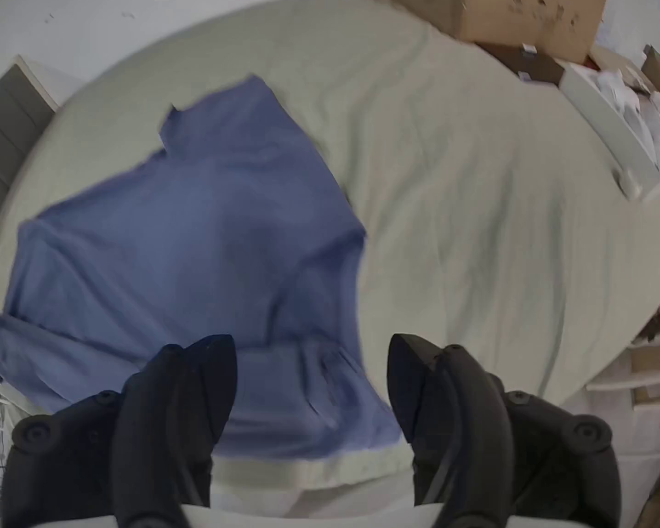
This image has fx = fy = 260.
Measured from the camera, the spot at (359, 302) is 215 millimetres away.
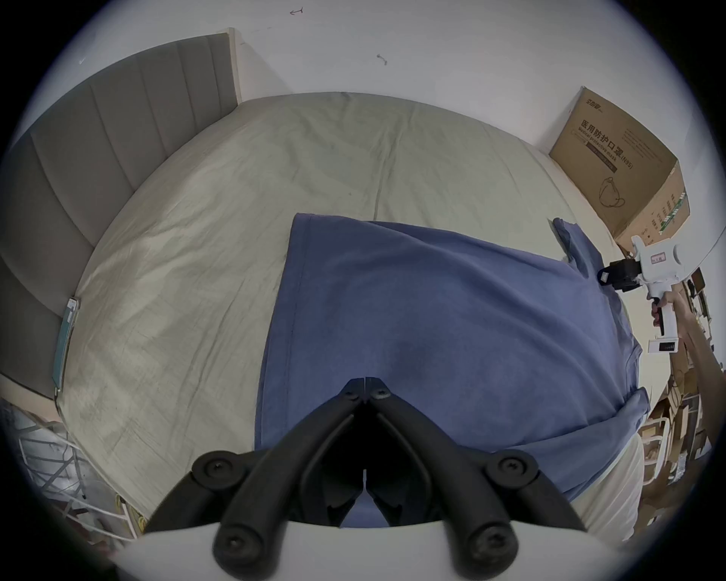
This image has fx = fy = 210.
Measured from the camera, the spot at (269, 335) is 166 millimetres away.
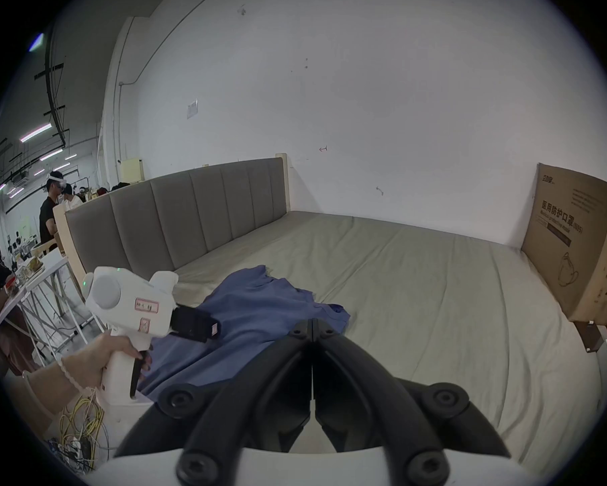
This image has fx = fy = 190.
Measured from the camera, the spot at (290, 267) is 621 millimetres away.
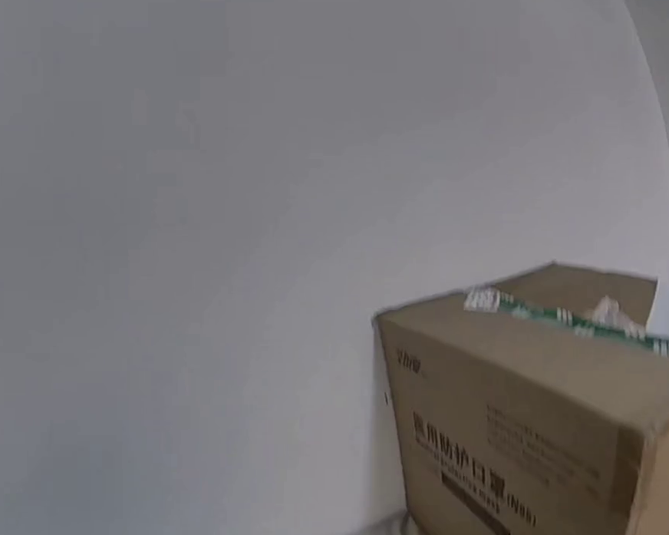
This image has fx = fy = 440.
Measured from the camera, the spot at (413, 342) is 786 millimetres away.
